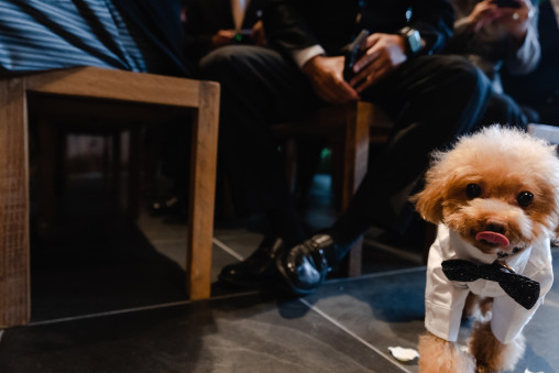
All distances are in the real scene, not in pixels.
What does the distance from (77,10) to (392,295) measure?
1.00 m

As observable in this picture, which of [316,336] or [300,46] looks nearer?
[316,336]

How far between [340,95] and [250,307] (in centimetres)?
63

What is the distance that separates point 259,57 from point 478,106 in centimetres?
60

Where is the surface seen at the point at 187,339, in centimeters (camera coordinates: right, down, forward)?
(-18, 30, 79)

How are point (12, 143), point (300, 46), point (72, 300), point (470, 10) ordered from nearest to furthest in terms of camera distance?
point (12, 143) < point (72, 300) < point (300, 46) < point (470, 10)

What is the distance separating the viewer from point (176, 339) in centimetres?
79

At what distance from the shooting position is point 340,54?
1.27m

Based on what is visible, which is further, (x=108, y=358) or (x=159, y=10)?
(x=159, y=10)

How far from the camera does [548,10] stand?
224 cm

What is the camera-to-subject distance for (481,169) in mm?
574

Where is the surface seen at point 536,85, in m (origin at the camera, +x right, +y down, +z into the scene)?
(1.45, -0.57, 2.27)

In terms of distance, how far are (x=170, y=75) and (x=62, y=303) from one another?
2.01ft

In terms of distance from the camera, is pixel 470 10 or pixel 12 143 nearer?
pixel 12 143

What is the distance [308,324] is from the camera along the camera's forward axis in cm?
88

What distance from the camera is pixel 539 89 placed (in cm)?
227

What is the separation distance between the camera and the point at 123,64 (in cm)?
92

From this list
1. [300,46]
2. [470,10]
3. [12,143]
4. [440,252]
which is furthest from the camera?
[470,10]

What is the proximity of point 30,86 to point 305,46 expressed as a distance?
71cm

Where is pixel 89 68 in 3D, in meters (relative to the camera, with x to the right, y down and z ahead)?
(-0.39, -0.24, 0.84)

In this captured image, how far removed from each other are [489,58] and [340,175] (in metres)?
0.91

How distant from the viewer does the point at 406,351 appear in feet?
2.49

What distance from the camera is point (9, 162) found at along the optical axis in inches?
31.3
